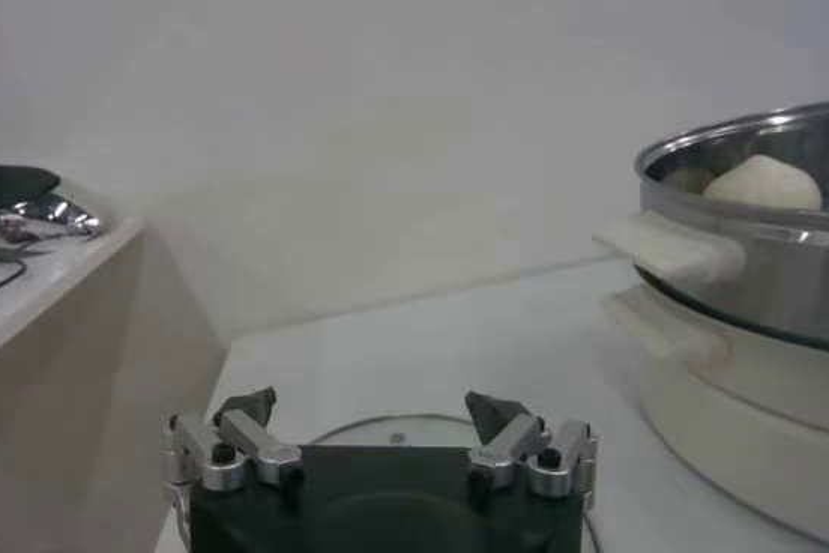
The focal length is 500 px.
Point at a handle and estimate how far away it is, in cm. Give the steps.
Position in the image: (684, 254)
Edge pixels: (609, 228), (739, 274)
Size in the image = sqrt((739 - 609)^2 + (274 - 228)^2) = 138 px
Physical size: about 8.0 cm
Depth = focal length * physical size / size in the image = 500 * 8.0 / 138 = 29.0 cm
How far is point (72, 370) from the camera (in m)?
0.763
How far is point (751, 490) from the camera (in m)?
0.322
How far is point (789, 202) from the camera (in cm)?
35.6
